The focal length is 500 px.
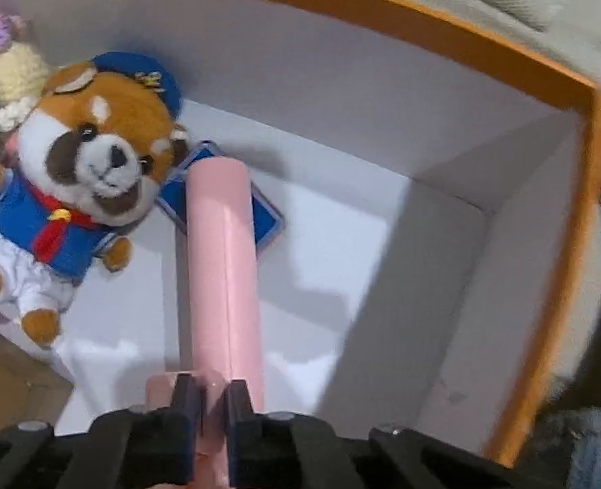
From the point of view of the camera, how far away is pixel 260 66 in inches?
7.33

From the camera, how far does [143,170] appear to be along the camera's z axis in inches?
8.01

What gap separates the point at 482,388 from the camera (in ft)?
0.452

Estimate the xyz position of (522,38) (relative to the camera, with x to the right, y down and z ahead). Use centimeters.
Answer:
(13.3, -11.8, 25.7)

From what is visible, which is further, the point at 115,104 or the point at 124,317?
the point at 124,317

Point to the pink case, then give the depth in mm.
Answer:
(223, 254), 182 mm

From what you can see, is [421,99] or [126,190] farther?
[126,190]

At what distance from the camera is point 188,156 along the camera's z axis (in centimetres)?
23.2

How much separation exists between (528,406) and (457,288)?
118 mm

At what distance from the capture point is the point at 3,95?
0.195m

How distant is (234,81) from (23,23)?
109mm

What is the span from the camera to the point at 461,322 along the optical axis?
20.4 centimetres

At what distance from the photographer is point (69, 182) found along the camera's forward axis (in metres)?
0.187

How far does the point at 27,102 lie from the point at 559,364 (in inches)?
11.33

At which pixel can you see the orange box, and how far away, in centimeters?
(588,133), 12.3 centimeters

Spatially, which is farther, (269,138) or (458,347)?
(269,138)

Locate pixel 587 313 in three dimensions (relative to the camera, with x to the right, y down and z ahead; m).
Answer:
(0.153, 0.034, 0.234)

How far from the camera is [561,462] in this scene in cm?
19.2
